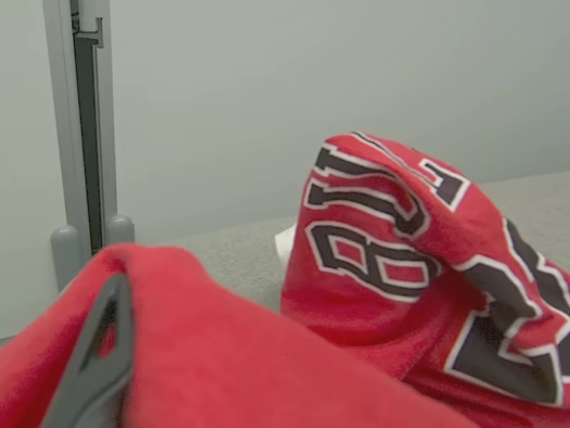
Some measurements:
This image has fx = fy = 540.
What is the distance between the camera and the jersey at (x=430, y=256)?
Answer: 22.3 centimetres
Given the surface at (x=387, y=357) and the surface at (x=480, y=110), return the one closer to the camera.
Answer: The surface at (x=387, y=357)
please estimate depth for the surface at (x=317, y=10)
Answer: 76.3 centimetres
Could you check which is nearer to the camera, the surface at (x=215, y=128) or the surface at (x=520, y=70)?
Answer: The surface at (x=215, y=128)
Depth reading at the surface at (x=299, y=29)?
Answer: 75.8 centimetres
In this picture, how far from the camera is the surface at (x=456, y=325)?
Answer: 23.6 centimetres
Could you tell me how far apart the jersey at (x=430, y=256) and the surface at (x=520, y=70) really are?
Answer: 90.3 centimetres
